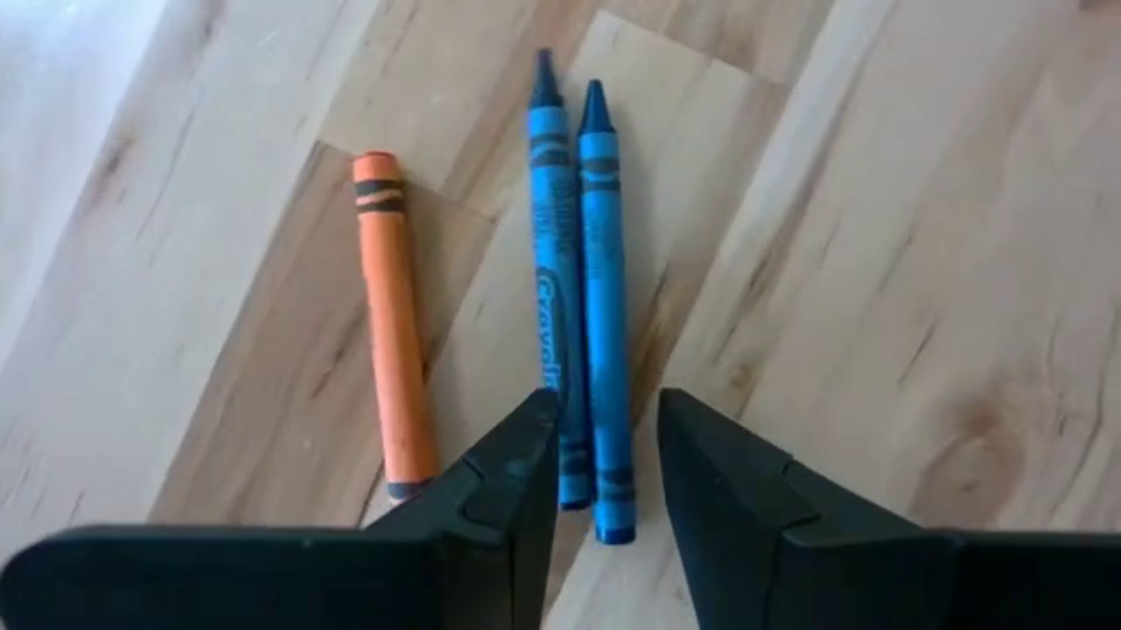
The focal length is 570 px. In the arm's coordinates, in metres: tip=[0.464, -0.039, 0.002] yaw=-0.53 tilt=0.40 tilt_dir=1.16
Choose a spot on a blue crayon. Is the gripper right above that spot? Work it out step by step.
Blue crayon: at (599, 333)
Going straight down, the gripper lands at: (616, 416)
Offset right in the picture ≈ -0.003 m
Offset up in the picture ≈ 0.017 m
Picture right, in the arm's axes = (cos(yaw), sin(yaw)) = (cos(-0.53), sin(-0.53)) = (0.863, -0.506)
Picture up, in the arm's axes = (-sin(yaw), cos(yaw)) = (0.506, 0.863)
Move = offset right × picture right + offset up × picture up = -0.003 × (0.863, -0.506) + 0.017 × (0.506, 0.863) = (0.006, 0.016) m
Goal = tip + move = (0.464, -0.039) + (0.006, 0.016) = (0.470, -0.023) m
Distance to move = √(0.006² + 0.016²) = 0.017 m
Lined up (within 0.02 m)? 0.017 < 0.02, so yes
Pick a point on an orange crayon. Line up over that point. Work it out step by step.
Orange crayon: at (394, 315)
Going straight down, the gripper lands at: (616, 416)
Offset right in the picture ≈ -0.044 m
Offset up in the picture ≈ 0.020 m
Picture right, in the arm's axes = (cos(yaw), sin(yaw)) = (cos(-0.53), sin(-0.53)) = (0.863, -0.506)
Picture up, in the arm's axes = (-sin(yaw), cos(yaw)) = (0.506, 0.863)
Move = offset right × picture right + offset up × picture up = -0.044 × (0.863, -0.506) + 0.020 × (0.506, 0.863) = (-0.028, 0.040) m
Goal = tip + move = (0.464, -0.039) + (-0.028, 0.040) = (0.436, 0.001) m
Distance to move = √((-0.028)² + 0.040²) = 0.049 m
Lined up already (within 0.02 m)? 0.049 ≥ 0.02, so no
